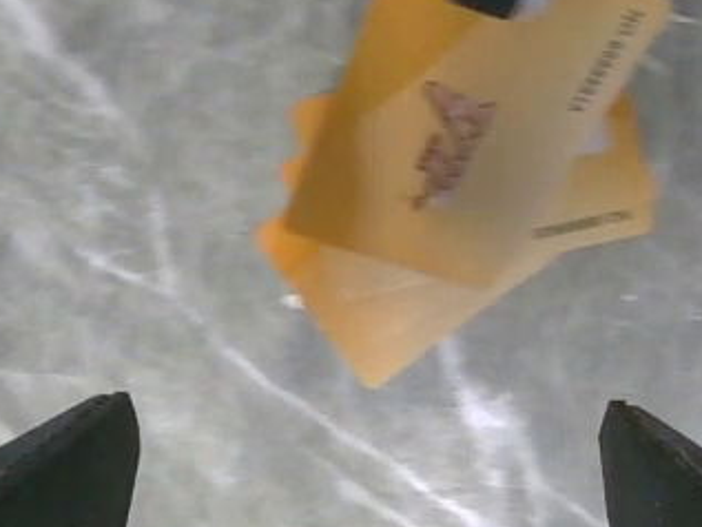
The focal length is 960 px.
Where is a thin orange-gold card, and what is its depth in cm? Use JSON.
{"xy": [468, 105], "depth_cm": 19.6}
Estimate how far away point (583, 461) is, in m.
0.258
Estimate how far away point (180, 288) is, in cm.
26.9
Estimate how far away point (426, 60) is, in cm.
19.1
